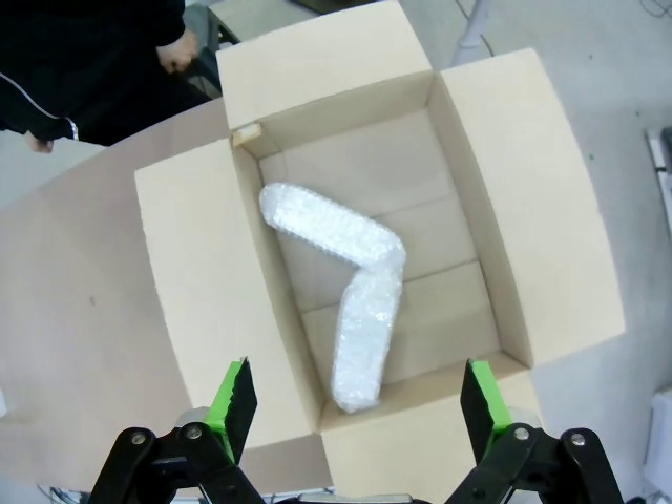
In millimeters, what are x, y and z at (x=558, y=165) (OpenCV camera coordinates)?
(241, -104, 355)

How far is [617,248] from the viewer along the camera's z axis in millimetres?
1224

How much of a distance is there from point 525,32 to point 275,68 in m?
1.45

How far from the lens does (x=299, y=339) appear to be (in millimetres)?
459

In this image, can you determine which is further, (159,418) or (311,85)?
(159,418)

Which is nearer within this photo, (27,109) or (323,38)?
(323,38)

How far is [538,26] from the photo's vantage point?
1264mm

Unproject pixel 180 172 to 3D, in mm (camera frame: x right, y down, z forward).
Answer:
(-174, -98, 391)

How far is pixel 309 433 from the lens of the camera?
1.262 feet

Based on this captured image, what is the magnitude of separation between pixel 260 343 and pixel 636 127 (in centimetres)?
176.1

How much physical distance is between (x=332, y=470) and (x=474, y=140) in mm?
387

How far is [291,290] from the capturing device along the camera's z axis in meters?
0.49

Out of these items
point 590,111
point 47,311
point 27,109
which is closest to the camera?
point 27,109

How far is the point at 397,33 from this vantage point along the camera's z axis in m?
0.39

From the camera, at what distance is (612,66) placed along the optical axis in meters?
1.23

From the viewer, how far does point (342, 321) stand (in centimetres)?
36.6

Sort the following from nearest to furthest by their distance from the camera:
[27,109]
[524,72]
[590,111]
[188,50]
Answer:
[524,72], [27,109], [188,50], [590,111]

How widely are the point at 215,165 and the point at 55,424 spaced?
61.3 cm

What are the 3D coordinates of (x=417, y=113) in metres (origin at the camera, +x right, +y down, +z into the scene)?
(0.110, -0.199, 0.481)

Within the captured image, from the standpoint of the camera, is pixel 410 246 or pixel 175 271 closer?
pixel 175 271

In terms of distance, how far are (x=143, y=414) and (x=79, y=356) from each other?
15.7 cm

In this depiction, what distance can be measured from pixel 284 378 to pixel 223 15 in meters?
1.70

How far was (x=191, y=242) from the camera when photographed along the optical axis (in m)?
0.39
